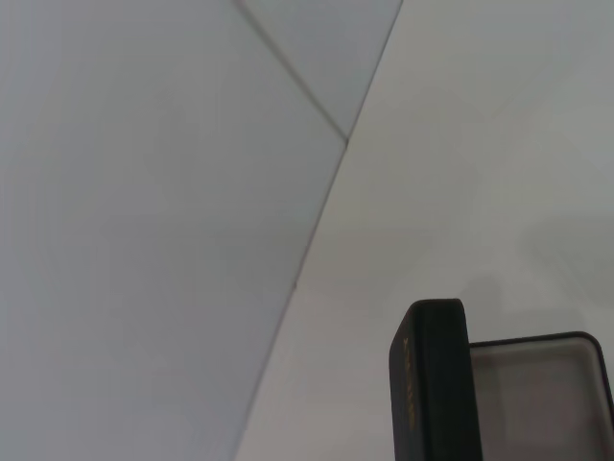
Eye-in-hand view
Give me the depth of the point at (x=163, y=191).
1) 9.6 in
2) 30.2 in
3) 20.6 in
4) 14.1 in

4)

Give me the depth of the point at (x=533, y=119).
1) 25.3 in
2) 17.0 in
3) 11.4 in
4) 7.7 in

2)

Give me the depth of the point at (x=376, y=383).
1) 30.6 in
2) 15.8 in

2)

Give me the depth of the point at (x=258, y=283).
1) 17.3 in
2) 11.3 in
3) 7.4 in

1)

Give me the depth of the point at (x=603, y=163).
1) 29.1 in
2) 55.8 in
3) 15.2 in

3)

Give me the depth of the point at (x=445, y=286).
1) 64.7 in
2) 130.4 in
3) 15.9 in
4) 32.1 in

3)

